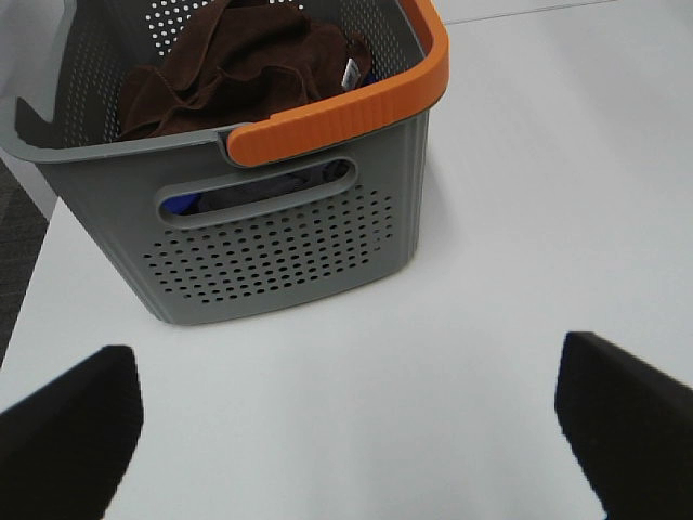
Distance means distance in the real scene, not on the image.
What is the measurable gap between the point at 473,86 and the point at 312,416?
1.368 feet

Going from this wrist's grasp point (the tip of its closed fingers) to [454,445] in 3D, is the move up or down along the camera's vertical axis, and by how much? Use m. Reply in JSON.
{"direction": "down", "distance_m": 0.105}

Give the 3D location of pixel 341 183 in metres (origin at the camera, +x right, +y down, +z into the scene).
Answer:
(-0.002, -0.033, 0.334)

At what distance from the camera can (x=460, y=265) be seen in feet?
1.466

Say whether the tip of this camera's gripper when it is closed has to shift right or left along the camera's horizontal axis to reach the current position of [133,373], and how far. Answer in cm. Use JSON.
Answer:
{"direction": "left", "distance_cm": 4.0}

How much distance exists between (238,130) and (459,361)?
23.1 centimetres

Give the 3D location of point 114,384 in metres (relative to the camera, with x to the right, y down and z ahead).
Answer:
(-0.041, 0.026, 0.096)

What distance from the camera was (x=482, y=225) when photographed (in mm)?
474

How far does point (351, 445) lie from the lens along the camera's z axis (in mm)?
358

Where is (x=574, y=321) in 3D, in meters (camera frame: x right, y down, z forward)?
(0.173, 0.064, 0.404)

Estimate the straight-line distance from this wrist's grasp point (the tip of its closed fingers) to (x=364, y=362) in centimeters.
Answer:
28.3

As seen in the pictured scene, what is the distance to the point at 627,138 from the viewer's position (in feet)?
1.748

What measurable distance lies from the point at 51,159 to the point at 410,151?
0.203m

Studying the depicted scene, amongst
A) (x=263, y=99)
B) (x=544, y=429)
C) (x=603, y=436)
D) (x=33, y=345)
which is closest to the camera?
(x=603, y=436)

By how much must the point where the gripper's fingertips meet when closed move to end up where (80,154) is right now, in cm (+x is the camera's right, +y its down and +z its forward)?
(-13.4, -7.3, 15.3)

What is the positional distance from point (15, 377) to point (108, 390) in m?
0.394

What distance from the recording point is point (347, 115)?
28.8cm

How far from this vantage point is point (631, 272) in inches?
16.86

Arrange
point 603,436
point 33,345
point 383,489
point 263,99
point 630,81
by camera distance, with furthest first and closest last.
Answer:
point 630,81, point 263,99, point 33,345, point 383,489, point 603,436

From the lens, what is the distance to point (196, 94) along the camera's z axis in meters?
0.534

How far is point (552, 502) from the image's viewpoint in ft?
1.068

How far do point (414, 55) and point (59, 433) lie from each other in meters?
0.340

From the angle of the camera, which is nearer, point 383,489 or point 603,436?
point 603,436

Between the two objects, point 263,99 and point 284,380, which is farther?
point 263,99

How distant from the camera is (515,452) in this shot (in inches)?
13.64

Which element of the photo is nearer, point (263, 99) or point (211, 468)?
point (211, 468)

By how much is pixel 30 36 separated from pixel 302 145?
1.450ft
